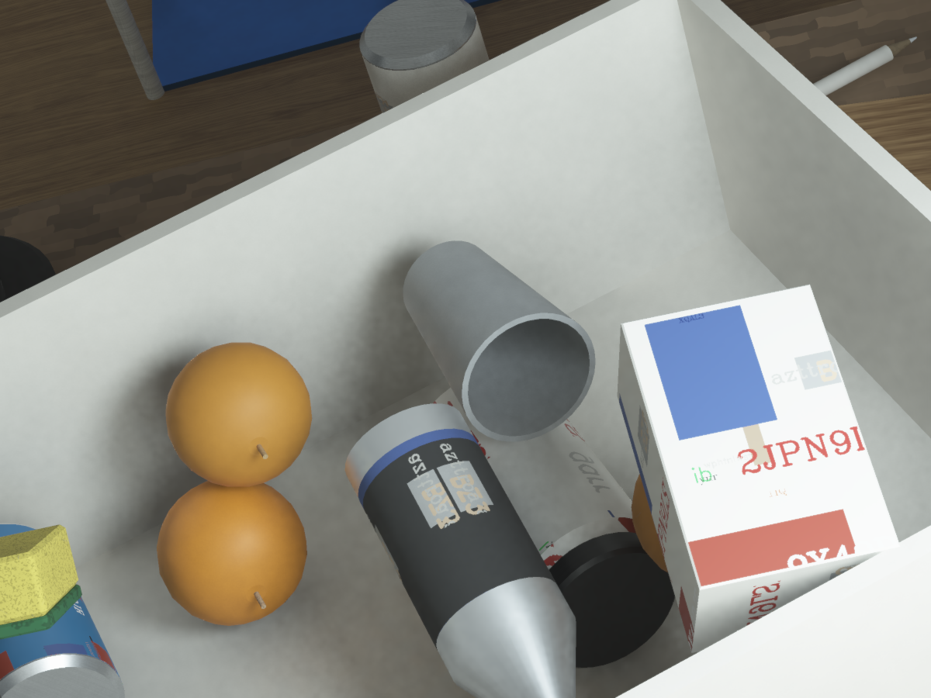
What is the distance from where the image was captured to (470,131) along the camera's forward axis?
1217 mm

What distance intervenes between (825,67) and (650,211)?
18.8 cm

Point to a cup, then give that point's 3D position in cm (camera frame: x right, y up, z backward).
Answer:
(517, 362), at (2.5, -0.7, -118.1)

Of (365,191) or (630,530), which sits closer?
(630,530)

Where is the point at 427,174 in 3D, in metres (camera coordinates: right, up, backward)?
(-0.019, 0.087, -1.221)

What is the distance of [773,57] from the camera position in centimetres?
115.8

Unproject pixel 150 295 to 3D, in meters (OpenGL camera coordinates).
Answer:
(-0.154, 0.026, -1.191)

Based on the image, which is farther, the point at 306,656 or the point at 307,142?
the point at 307,142

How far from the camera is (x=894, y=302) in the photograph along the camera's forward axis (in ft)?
3.744

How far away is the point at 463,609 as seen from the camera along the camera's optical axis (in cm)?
104.4

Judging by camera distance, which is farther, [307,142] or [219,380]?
[307,142]

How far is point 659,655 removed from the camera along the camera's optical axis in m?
1.132

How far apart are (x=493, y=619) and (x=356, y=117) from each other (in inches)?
66.89

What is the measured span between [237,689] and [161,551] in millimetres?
76

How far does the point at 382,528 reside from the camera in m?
1.086

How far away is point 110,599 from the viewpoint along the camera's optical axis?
1246 millimetres

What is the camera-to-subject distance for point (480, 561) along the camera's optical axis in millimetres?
1051

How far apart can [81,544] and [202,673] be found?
0.371 feet
